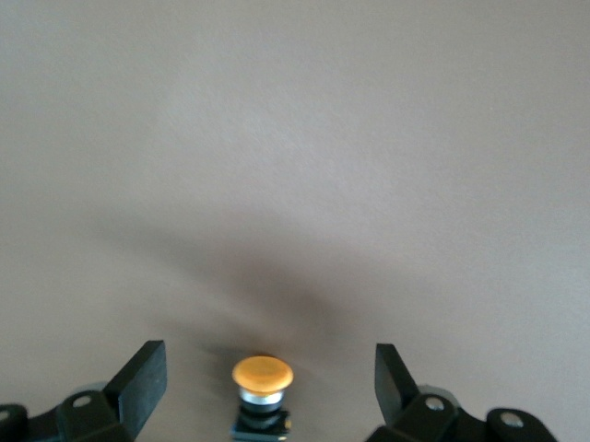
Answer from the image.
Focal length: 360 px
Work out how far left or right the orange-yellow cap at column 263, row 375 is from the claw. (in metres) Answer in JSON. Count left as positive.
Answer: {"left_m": 0.011}
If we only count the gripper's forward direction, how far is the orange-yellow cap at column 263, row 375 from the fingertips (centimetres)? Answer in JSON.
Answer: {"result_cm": 6.7}
